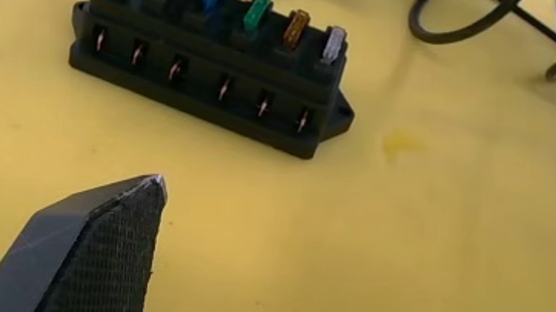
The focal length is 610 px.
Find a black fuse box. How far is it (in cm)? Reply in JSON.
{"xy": [232, 76], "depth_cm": 21.7}
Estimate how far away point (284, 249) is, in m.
0.197
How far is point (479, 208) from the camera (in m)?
0.243
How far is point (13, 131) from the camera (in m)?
0.198
